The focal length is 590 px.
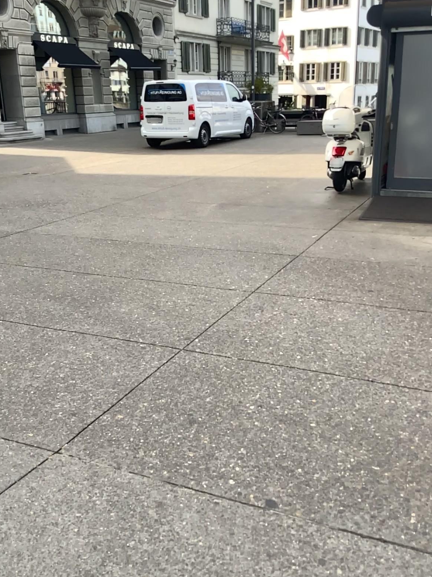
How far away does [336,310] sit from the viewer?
392 cm

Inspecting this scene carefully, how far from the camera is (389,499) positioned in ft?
7.03

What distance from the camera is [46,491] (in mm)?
2259

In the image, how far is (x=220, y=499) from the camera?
219cm

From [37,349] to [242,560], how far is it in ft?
6.78

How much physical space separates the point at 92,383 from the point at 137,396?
11.8 inches

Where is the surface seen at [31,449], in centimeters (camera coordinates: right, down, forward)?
(-78, 69, 254)

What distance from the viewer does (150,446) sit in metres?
2.53

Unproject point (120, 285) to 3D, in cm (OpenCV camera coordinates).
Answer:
(-73, -2, 454)

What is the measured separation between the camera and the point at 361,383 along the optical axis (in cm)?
297

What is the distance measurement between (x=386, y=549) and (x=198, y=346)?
1.77 m

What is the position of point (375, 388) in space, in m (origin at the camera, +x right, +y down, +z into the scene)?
(0.79, 0.50, 2.91)

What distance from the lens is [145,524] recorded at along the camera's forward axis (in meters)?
2.07

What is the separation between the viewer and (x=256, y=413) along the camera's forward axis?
275 cm

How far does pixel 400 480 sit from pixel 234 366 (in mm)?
1191

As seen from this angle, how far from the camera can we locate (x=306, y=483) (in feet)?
7.41
